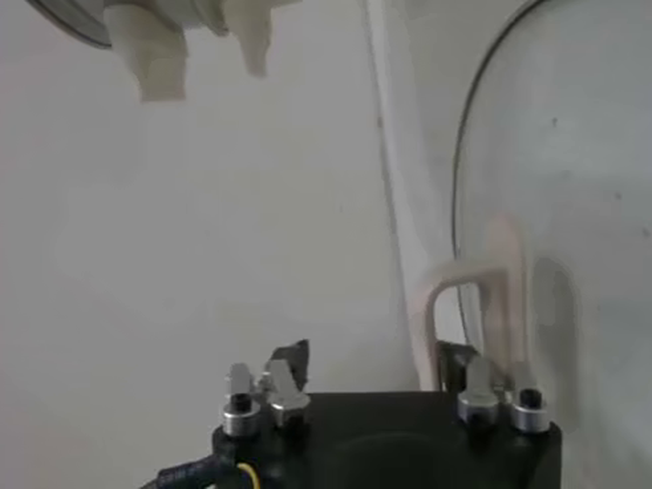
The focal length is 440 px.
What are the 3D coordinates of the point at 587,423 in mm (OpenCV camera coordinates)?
(116, 79, 186)

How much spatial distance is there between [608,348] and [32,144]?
2.105 feet

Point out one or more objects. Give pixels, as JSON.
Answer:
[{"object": "cream handle", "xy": [472, 299]}]

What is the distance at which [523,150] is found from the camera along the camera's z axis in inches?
7.99

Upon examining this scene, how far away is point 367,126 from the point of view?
1.882 ft

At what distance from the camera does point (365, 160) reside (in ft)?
1.913

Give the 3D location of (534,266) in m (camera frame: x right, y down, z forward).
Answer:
(0.104, 0.011, 0.211)

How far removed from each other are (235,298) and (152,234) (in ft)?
0.459

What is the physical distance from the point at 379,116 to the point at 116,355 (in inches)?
19.48

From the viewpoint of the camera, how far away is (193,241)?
1.962ft

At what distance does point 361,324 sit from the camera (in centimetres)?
63.8

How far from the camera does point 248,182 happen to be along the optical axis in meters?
0.583

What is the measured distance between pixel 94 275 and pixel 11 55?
0.282m

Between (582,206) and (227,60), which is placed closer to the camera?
(582,206)

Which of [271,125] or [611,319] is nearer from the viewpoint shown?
[611,319]

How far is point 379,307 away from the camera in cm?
63.3

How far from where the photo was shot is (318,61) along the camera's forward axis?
55.2 cm

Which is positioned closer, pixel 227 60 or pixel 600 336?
pixel 600 336
